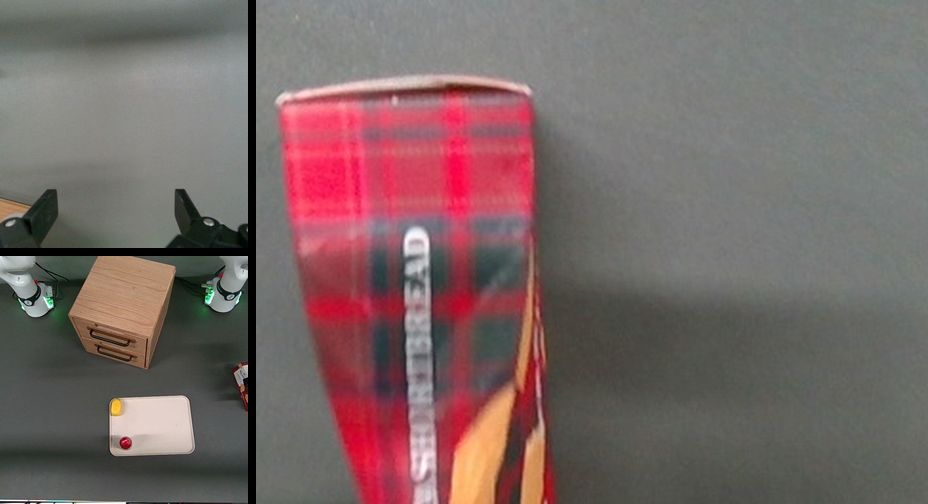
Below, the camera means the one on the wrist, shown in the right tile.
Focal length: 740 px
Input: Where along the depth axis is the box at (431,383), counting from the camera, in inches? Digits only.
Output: 4.1
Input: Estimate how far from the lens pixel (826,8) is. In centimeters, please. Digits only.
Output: 22.6
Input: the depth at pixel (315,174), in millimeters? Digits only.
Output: 102
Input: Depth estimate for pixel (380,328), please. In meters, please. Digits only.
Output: 0.104
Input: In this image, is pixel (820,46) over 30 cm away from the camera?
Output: no
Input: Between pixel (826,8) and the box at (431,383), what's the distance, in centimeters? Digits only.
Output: 17.3
